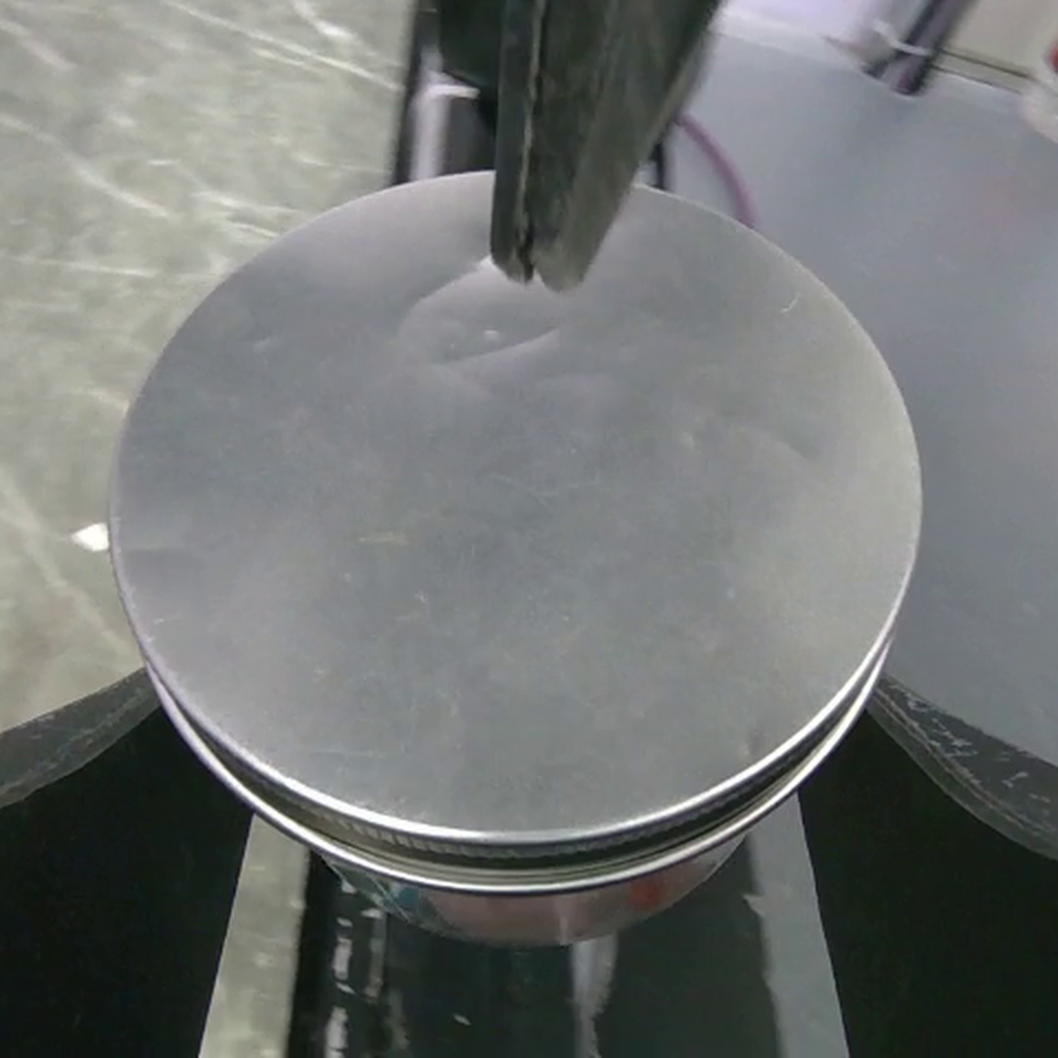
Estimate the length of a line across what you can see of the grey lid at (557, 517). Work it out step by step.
Actual size ~ 7.8 cm
Opposite edges: (117, 476), (914, 552)
Size in the image = sqrt((914 - 117)**2 + (552 - 476)**2) = 801 px
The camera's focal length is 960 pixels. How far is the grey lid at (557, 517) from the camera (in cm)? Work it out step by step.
Distance from the camera = focal length * actual size / size in the image = 960 * 7.8 / 801 = 9.3 cm
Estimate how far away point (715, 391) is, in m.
0.099
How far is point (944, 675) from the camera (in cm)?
33.4
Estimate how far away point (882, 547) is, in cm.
9.1
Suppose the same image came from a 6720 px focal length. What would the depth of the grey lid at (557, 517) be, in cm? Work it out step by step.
Distance from the camera = focal length * actual size / size in the image = 6720 * 7.8 / 801 = 65.4 cm
